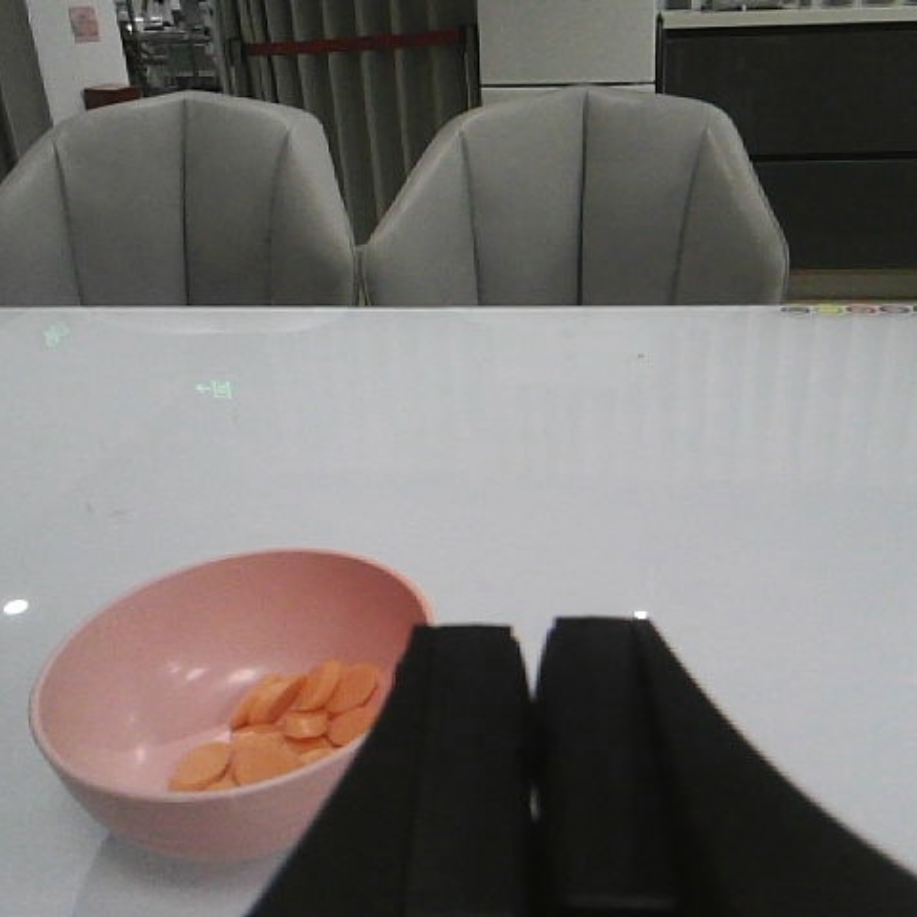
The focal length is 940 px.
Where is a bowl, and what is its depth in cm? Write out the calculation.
Position in the image: (144, 686)
Edge pixels: (127, 840), (287, 551)
Size in the image = sqrt((287 - 127)^2 + (840 - 551)^2) = 330 px
Actual size ≈ 12.5 cm
Distance = focal length * actual size / size in the image = 940 * 12.5 / 330 = 35.6 cm
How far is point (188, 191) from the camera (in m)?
1.194
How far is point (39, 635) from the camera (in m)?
0.441
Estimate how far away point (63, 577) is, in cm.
48.5
